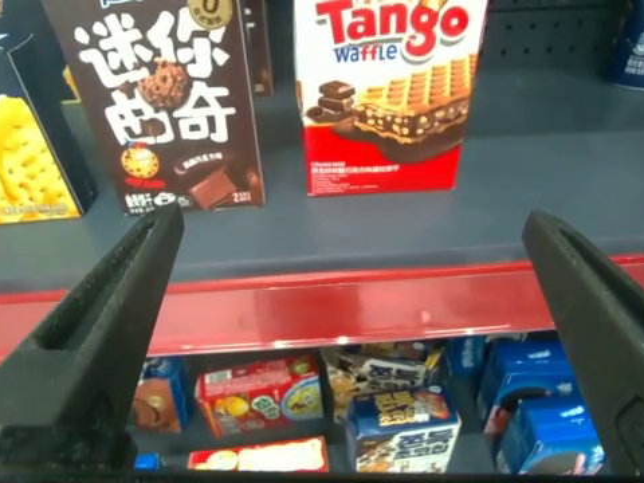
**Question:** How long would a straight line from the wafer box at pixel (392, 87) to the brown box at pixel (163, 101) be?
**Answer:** Approximately 12.6 centimetres.

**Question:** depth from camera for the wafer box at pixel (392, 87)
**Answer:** Its depth is about 24.9 centimetres.

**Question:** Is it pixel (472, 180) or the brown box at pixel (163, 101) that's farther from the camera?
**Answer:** Pixel (472, 180) is further.

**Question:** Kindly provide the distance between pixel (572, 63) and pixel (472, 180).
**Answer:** 27.8 centimetres

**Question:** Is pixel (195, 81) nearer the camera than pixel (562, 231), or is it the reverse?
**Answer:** The closer one is pixel (562, 231).

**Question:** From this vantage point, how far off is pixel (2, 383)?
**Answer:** It's roughly 6.9 centimetres from the lens.

